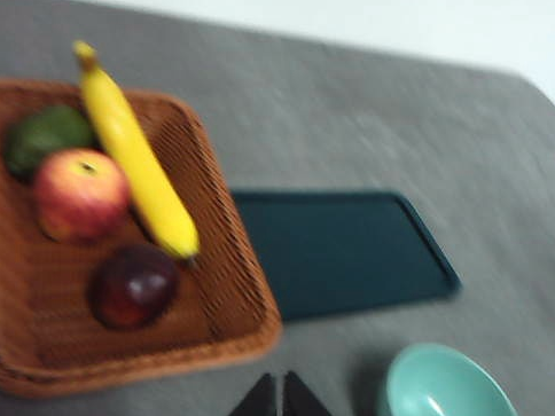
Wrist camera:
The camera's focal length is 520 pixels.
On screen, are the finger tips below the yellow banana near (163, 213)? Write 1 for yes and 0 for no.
1.
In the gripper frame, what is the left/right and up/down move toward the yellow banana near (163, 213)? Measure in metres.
In the end effector's frame, pointing the fingers straight at the yellow banana near (163, 213) calls for a shift of 0.098 metres to the left and 0.041 metres down.
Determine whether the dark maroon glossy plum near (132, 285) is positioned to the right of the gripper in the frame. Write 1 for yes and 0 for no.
0
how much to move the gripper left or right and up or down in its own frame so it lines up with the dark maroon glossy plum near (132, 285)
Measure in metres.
It's 0.103 metres to the left and 0.069 metres down.
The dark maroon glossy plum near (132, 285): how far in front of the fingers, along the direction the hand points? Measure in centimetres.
That'd be 22.5 centimetres.
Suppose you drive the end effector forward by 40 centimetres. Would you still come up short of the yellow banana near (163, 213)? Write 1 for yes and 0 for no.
0
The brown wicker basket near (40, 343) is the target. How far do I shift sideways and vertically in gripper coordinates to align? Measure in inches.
In the gripper's frame, pointing the fingers straight at the brown wicker basket near (40, 343) calls for a shift of 6.7 inches to the left and 4.3 inches down.
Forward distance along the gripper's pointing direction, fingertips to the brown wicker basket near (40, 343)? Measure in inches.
Around 8.6 inches to go.
